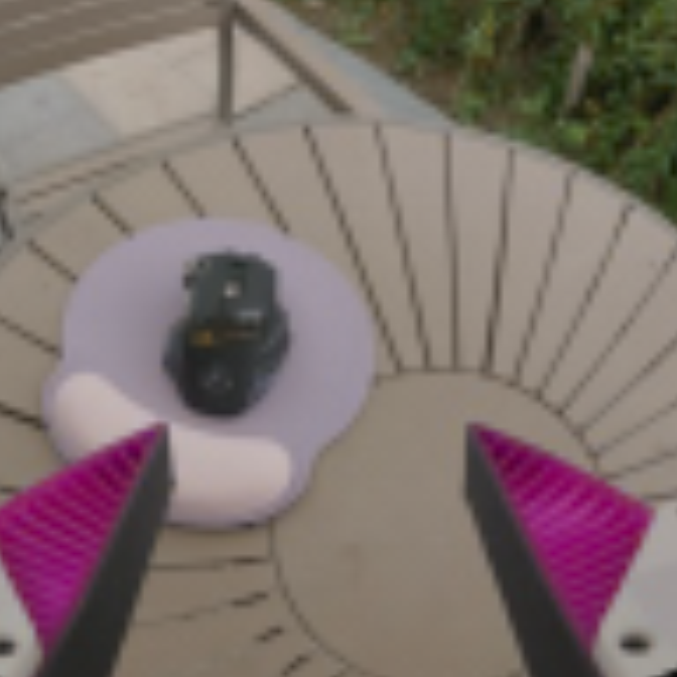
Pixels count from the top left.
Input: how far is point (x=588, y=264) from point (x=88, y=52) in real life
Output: ~78.1 cm
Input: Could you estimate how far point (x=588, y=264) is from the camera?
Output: ~55.6 cm
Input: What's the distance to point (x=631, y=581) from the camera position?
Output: ~9.0 cm
